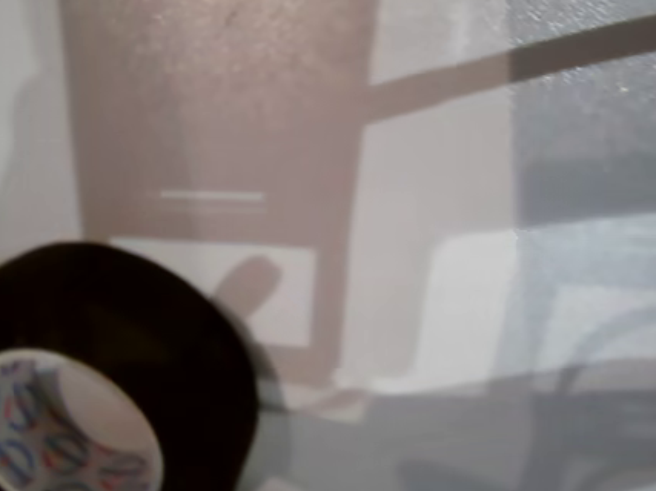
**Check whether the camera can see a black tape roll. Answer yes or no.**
Yes.

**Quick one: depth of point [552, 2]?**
7 cm.

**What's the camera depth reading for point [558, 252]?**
8 cm.

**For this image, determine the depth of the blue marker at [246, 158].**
No blue marker in this image.

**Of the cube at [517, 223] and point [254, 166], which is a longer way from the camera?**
No cube in view.

